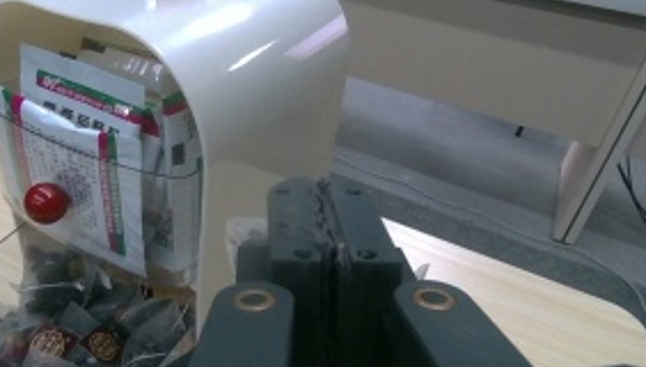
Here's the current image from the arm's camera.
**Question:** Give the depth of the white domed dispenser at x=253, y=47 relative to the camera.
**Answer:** About 205 mm from the camera.

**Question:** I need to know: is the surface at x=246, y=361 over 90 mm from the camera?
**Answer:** No.

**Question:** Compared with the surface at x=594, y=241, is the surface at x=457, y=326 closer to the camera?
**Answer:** Yes.

